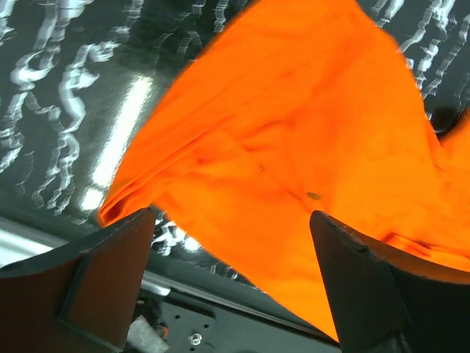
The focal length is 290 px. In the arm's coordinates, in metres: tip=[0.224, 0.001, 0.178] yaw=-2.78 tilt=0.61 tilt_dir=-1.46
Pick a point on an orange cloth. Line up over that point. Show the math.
Orange cloth: pixel (297, 118)
Going straight down, the gripper lands at: (207, 155)
Offset right in the picture ≈ 0.100 m
Offset up in the picture ≈ 0.039 m
Picture right, in the arm's axes = (cos(yaw), sin(yaw)) = (cos(-2.78), sin(-2.78)) = (-0.935, -0.354)
Picture up, in the arm's axes = (-sin(yaw), cos(yaw)) = (0.354, -0.935)
Move = offset right × picture right + offset up × picture up = 0.100 × (-0.935, -0.354) + 0.039 × (0.354, -0.935) = (-0.080, -0.072) m
New position = tip + move = (0.224, 0.001) + (-0.080, -0.072) = (0.144, -0.071) m
Length of the move = √((-0.080)² + (-0.072)²) = 0.108 m
Already lined up (within 0.02 m)? 0.108 ≥ 0.02, so no
